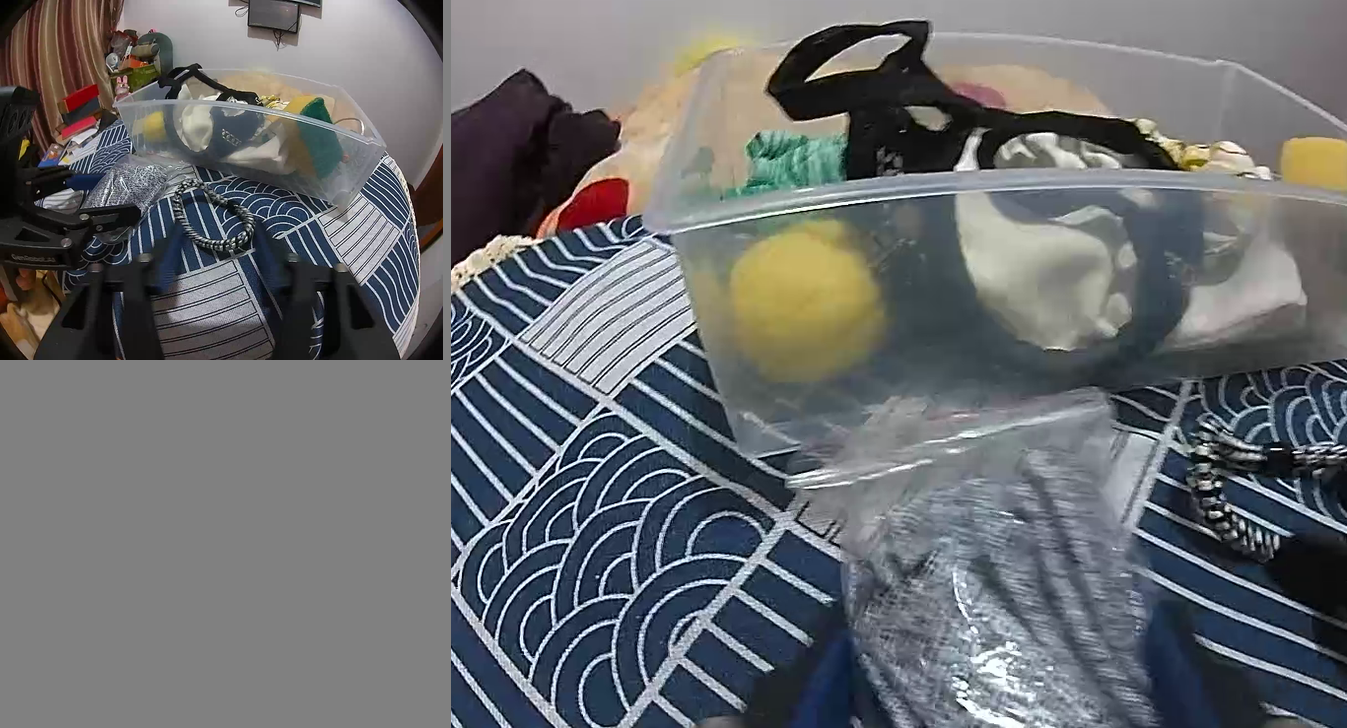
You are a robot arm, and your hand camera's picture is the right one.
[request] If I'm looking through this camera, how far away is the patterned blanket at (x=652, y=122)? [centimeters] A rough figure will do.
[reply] 64 centimeters
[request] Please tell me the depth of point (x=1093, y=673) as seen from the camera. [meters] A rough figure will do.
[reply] 0.09 meters
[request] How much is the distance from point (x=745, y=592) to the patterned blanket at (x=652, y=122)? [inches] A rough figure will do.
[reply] 26 inches
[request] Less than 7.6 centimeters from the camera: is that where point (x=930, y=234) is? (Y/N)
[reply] N
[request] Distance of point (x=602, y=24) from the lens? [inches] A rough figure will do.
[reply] 45 inches
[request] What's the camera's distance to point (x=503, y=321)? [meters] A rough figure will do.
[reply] 0.21 meters
